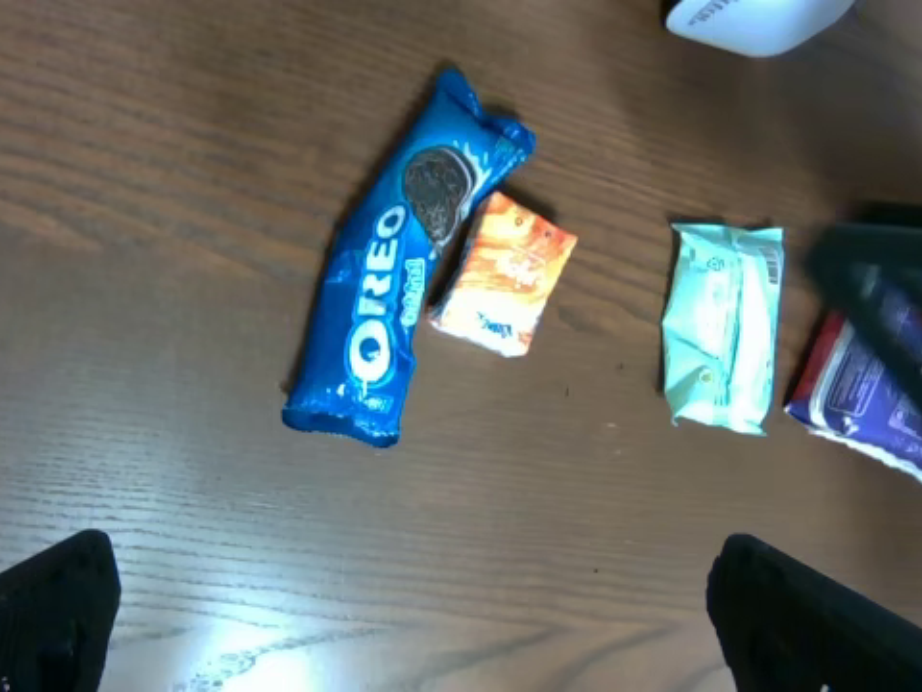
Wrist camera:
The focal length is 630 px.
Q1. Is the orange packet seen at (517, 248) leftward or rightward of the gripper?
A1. Easy: right.

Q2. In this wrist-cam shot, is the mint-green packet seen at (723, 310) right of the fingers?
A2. Yes

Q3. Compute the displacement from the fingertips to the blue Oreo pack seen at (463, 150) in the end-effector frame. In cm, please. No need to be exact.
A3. You'd move 3 centimeters right, 2 centimeters up and 24 centimeters forward.

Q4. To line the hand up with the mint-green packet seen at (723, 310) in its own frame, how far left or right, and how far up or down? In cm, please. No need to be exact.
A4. The sideways and vertical offset from the gripper's axis to the mint-green packet seen at (723, 310) is 18 centimeters right and 7 centimeters down.

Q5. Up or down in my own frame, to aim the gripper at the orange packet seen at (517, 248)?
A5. For pointing at the orange packet seen at (517, 248), the required vertical shift in the tool frame is down.

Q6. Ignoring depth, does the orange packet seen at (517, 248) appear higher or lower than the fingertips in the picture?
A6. The orange packet seen at (517, 248) is higher in the picture.

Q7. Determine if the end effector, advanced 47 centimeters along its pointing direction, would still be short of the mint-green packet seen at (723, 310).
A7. No

